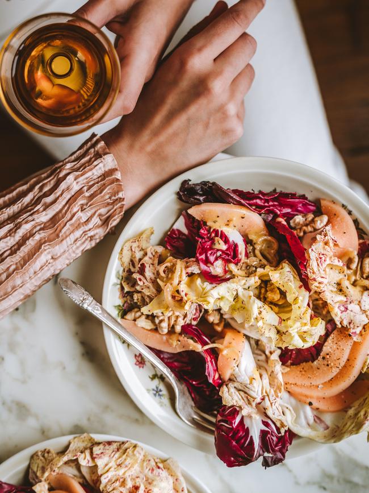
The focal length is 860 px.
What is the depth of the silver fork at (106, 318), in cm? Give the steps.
Edges: (69, 279), (212, 435)
True span ≈ 17.3 cm
Apparent span = √((212 - 69)² + (435 - 279)²) = 212 px
Distance from the camera = focal length × true span / apparent span = 860 × 17.3 / 212 = 70.2 cm
